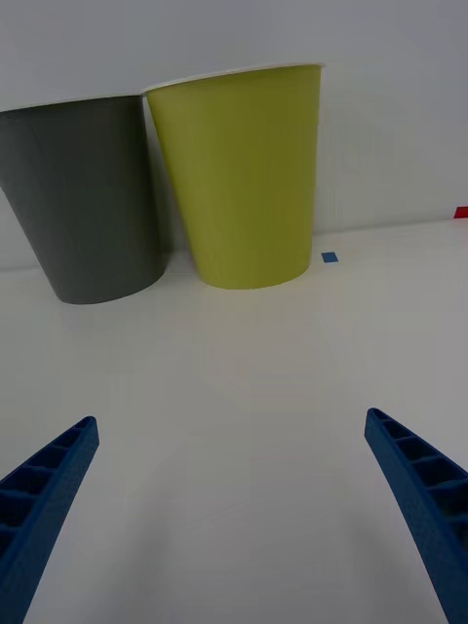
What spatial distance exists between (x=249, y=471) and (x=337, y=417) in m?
0.075

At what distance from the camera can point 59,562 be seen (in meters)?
0.203

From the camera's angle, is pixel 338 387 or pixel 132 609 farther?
pixel 338 387

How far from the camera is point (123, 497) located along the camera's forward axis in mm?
233

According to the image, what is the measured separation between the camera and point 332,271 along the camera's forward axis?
19.20 inches

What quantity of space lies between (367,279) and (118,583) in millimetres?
386

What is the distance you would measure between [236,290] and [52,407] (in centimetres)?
24.6

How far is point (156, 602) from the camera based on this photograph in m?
0.181

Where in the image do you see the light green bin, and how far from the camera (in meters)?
(247, 180), 0.399 meters

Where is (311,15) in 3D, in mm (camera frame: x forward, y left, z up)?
(465, -97, 366)

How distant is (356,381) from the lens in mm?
300

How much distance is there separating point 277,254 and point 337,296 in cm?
8.6

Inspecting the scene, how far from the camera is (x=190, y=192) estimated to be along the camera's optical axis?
430mm

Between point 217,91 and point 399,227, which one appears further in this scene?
point 399,227

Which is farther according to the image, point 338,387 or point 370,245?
point 370,245

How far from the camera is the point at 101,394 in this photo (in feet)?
1.071

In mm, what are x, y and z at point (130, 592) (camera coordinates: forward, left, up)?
(186, 50, -137)

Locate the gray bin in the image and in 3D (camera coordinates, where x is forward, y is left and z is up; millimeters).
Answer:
[88,206], at (427, 162, 120)

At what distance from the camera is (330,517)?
0.207 m
